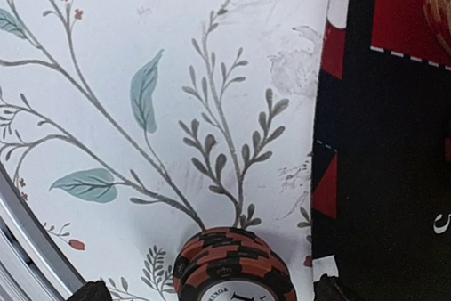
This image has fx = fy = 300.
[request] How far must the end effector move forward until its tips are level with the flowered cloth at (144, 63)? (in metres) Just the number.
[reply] 0.040
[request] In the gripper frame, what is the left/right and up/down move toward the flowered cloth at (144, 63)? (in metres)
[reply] 0.022 to the left / 0.069 up
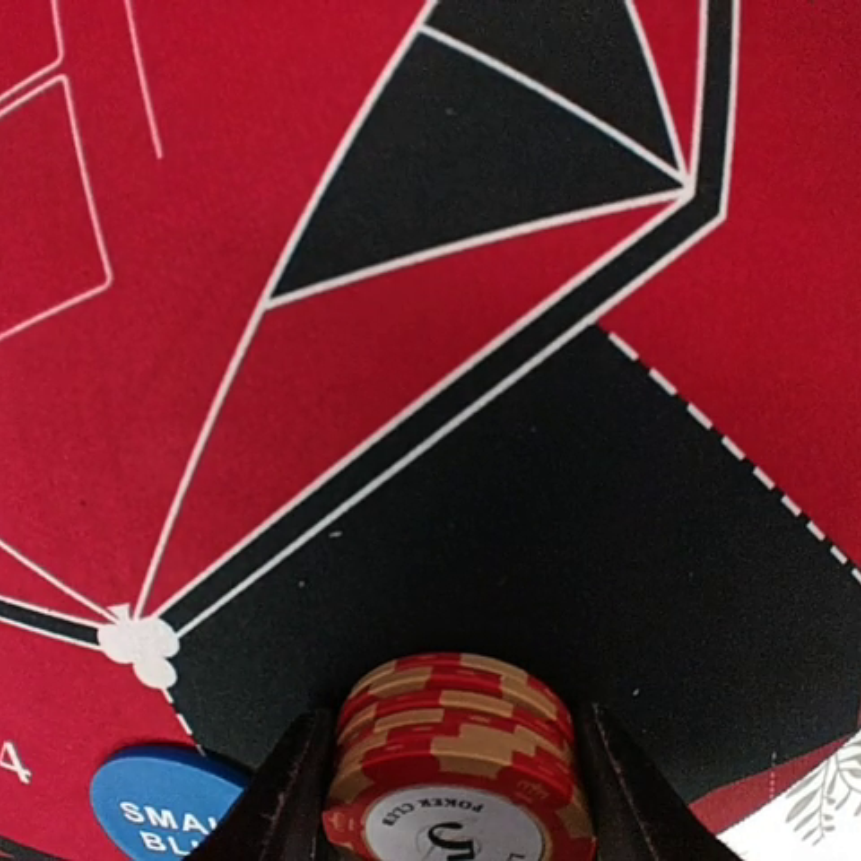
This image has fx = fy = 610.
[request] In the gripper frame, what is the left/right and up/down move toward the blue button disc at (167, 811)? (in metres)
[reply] 0.058 to the left / 0.024 down
